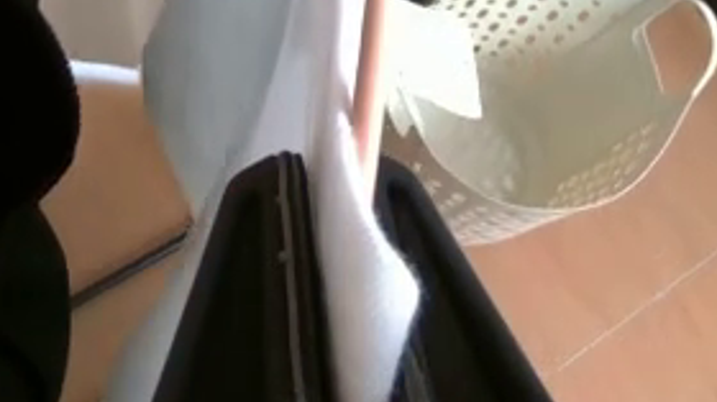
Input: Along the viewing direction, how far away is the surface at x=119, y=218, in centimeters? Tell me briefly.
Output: The estimated depth of the surface at x=119, y=218 from the camera is 129.0 centimeters.
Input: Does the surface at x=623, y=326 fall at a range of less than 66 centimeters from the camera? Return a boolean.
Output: false
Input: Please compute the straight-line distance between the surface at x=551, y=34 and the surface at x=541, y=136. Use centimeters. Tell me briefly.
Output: The Euclidean distance from the surface at x=551, y=34 to the surface at x=541, y=136 measures 16.5 centimeters.
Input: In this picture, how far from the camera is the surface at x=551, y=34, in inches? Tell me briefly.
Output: The camera is separated from the surface at x=551, y=34 by 52.7 inches.
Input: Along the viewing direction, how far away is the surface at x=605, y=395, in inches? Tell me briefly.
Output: The distance from the camera to the surface at x=605, y=395 is 54.5 inches.
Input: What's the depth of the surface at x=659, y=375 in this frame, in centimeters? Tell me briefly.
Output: The estimated depth of the surface at x=659, y=375 from the camera is 141.6 centimeters.
